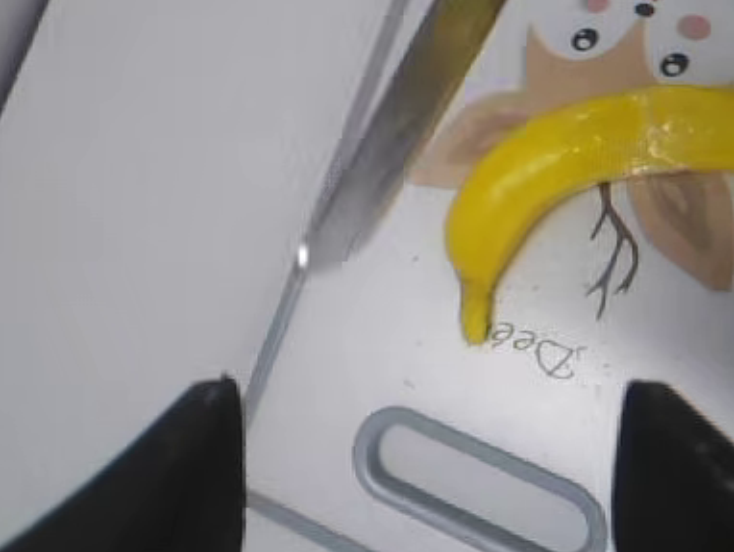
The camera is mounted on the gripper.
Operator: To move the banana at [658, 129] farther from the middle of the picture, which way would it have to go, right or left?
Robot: right
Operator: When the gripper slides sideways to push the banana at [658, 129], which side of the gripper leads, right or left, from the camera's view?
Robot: right
